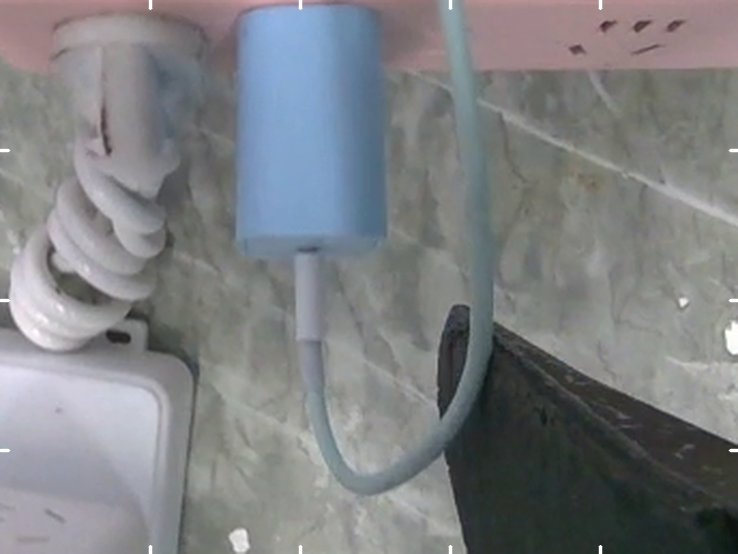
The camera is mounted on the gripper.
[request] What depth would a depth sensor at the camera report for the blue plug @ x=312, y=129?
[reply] Its depth is about 16 cm.
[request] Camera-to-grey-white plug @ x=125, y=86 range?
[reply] 17 cm.
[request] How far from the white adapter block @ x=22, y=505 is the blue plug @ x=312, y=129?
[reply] I get 13 cm.
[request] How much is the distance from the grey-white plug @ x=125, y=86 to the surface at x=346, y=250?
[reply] Around 5 cm.
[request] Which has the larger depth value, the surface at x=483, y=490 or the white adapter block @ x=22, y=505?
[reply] the white adapter block @ x=22, y=505
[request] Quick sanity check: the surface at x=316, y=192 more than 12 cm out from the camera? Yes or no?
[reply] yes
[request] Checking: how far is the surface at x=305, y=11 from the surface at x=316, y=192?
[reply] Somewhere around 3 cm.
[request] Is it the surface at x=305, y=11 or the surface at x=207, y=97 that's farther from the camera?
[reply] The surface at x=207, y=97 is the more distant one.
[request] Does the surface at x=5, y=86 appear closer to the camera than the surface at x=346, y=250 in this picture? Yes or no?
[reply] no
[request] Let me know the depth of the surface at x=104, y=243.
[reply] It's 22 cm away.
